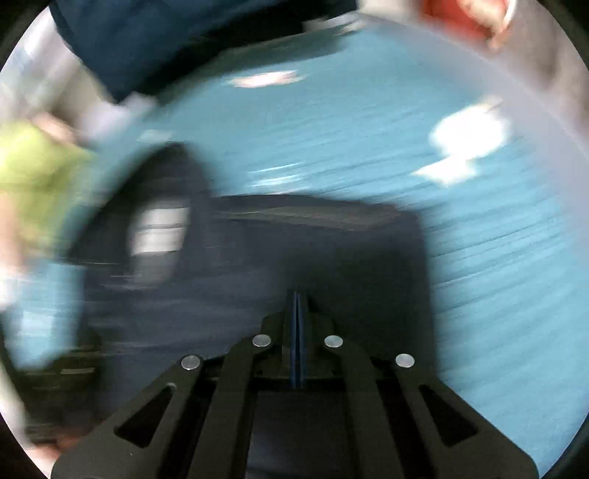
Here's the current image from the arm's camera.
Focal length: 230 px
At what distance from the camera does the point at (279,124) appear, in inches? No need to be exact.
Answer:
approximately 10 inches
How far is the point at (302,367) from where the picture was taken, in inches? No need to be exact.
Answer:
approximately 3 inches
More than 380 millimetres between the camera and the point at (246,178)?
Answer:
no
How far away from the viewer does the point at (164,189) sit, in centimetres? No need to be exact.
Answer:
approximately 23 centimetres
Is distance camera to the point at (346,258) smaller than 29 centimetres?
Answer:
yes
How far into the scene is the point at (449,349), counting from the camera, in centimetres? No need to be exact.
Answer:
approximately 11 centimetres
